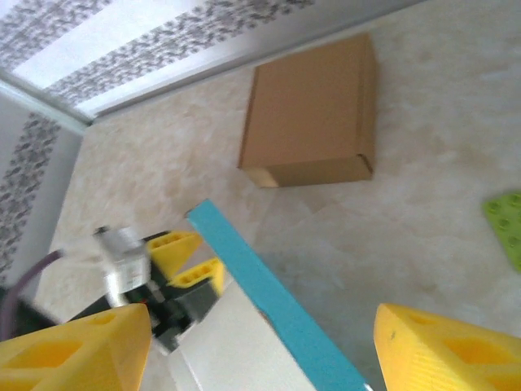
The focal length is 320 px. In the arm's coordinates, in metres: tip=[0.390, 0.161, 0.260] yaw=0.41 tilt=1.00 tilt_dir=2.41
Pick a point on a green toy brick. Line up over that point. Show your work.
Green toy brick: pixel (503, 209)
Where the gripper would land: (409, 333)
Offset right in the image ≈ 0.094 m
Offset up in the image ≈ 0.096 m
Image right, in the arm's axes = (cos(yaw), sin(yaw)) = (cos(0.41), sin(0.41)) = (0.917, 0.399)
Image up, in the arm's axes = (-sin(yaw), cos(yaw)) = (-0.399, 0.917)
Move = offset right × image right + offset up × image up = 0.094 × (0.917, 0.399) + 0.096 × (-0.399, 0.917) = (0.048, 0.126) m
New position = tip + move = (0.390, 0.161) + (0.048, 0.126) = (0.438, 0.287) m
Distance to move = √(0.048² + 0.126²) = 0.135 m
Already lined up (within 0.02 m)? 0.135 ≥ 0.02, so no
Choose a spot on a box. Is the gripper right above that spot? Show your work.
Box: pixel (310, 126)
Where the gripper would land: (409, 333)
Offset right in the image ≈ -0.056 m
Offset up in the image ≈ 0.212 m
Image right, in the arm's axes = (cos(yaw), sin(yaw)) = (cos(0.41), sin(0.41)) = (0.917, 0.399)
Image up, in the arm's axes = (-sin(yaw), cos(yaw)) = (-0.399, 0.917)
Move = offset right × image right + offset up × image up = -0.056 × (0.917, 0.399) + 0.212 × (-0.399, 0.917) = (-0.136, 0.172) m
New position = tip + move = (0.390, 0.161) + (-0.136, 0.172) = (0.254, 0.333) m
Distance to move = √((-0.136)² + 0.172²) = 0.219 m
Lined up (within 0.02 m)? 0.219 ≥ 0.02, so no
